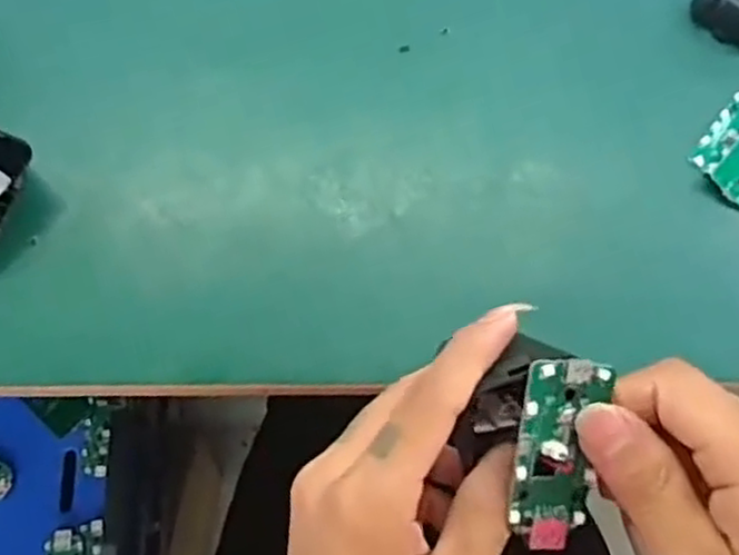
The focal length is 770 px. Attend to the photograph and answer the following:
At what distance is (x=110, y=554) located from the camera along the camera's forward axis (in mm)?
485

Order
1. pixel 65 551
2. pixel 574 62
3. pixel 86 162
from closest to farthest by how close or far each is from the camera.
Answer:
pixel 86 162 < pixel 574 62 < pixel 65 551

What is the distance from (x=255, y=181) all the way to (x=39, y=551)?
331 mm

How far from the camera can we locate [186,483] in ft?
2.425

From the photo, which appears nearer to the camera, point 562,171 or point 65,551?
point 562,171

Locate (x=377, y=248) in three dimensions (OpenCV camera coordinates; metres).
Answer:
(0.004, -0.016, 0.414)

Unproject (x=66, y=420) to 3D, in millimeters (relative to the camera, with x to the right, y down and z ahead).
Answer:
(-230, 109, 576)

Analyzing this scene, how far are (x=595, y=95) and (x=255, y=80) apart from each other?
0.196 metres

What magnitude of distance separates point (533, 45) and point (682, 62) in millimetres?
88

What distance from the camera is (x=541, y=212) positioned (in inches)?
16.84

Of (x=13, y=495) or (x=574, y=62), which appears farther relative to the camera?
(x=13, y=495)

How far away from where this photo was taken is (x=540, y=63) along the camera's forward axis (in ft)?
1.499

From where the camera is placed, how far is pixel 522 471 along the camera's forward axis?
0.867ft

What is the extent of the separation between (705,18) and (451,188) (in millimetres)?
195

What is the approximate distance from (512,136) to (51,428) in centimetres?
39.7

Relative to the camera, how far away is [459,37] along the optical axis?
1.506 ft

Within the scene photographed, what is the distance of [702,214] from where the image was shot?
44.6 cm

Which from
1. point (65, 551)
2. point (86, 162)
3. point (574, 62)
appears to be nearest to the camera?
point (86, 162)

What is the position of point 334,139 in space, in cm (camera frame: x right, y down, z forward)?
(-2.0, -7.7, 42.8)

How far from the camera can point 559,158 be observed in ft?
1.430

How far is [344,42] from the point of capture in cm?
45.0

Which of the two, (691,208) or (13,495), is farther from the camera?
(13,495)
